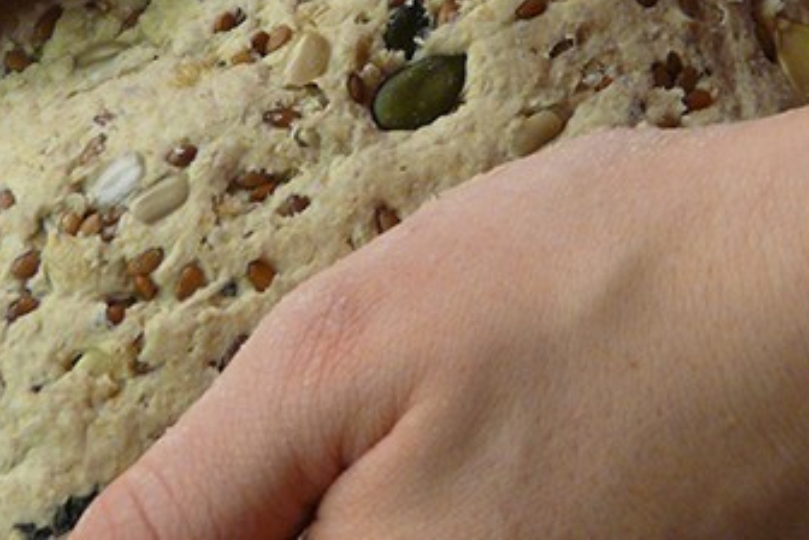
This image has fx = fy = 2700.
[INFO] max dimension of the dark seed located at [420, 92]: 0.01 m.
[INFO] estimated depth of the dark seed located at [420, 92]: 0.30 m.
